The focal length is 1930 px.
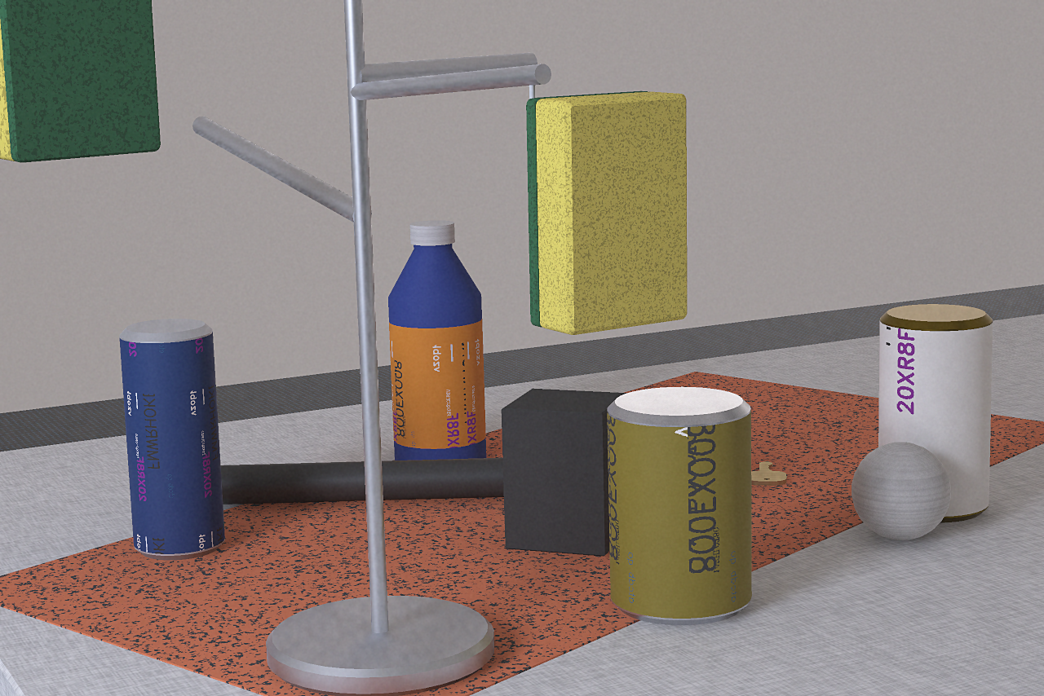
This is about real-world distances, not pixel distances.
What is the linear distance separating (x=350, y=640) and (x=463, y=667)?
2.37 inches

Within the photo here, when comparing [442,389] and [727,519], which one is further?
[442,389]

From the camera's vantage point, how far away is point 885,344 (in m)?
1.148

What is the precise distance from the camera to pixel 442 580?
1.066 meters

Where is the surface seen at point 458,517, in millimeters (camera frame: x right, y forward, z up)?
(-39, 1186, -105)

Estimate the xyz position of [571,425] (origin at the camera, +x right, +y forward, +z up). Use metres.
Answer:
(0.028, 1.092, -0.044)

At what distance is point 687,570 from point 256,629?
0.734ft

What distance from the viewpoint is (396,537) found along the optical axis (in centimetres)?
114.9

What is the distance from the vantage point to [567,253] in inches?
30.22

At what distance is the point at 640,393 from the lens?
1.015m

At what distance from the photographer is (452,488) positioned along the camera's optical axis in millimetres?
1215

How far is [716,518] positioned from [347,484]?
31.8cm

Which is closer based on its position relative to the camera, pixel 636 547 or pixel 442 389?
pixel 636 547

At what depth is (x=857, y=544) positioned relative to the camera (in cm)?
111.5

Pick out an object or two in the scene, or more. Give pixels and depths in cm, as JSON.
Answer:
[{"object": "bottle", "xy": [436, 352], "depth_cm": 128.3}, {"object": "can", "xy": [940, 394], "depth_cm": 112.9}]

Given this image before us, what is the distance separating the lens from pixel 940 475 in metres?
1.100

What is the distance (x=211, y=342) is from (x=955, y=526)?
1.478ft
